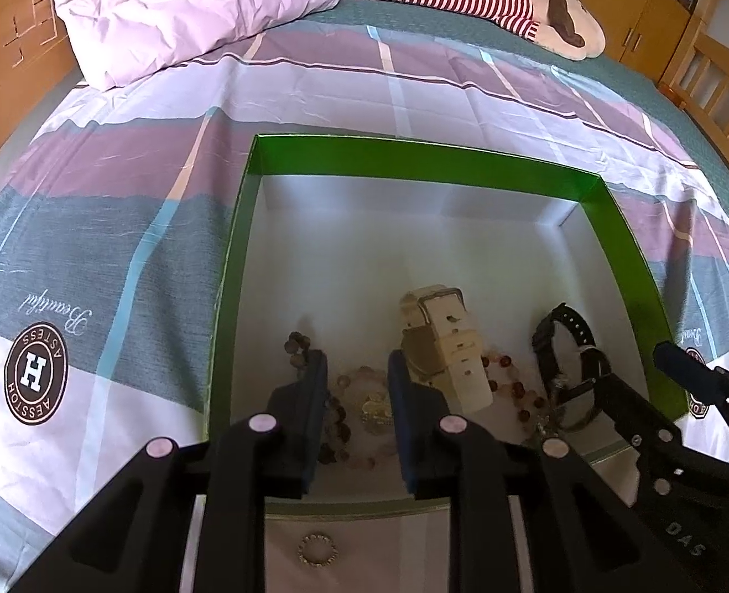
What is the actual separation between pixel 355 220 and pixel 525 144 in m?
0.258

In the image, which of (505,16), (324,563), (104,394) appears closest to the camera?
(324,563)

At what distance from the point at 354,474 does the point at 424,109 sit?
1.236 feet

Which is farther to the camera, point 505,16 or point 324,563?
point 505,16

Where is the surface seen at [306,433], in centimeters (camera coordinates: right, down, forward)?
(-1.5, 3.5, 8.2)

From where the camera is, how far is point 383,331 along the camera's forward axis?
0.219 meters

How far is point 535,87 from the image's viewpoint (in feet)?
1.480

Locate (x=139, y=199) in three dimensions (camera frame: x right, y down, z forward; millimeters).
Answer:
(-197, -82, 242)

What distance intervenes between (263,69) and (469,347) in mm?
425

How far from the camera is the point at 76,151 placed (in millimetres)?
262

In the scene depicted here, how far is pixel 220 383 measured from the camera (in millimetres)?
134

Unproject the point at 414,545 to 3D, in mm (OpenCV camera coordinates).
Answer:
(30, 145, 158)

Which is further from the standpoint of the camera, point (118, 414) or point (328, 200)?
point (328, 200)

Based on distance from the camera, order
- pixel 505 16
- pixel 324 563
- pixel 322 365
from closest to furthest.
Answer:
pixel 322 365, pixel 324 563, pixel 505 16

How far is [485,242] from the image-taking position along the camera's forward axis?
10.43 inches

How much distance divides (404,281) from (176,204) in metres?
0.195

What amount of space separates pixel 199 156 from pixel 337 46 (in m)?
0.316

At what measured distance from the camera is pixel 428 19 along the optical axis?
57.4cm

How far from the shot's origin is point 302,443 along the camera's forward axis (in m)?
0.079

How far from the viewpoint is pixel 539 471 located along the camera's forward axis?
6.5cm

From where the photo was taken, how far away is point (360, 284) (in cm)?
23.3

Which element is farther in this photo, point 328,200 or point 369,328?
point 328,200

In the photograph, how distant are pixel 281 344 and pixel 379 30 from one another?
569 mm
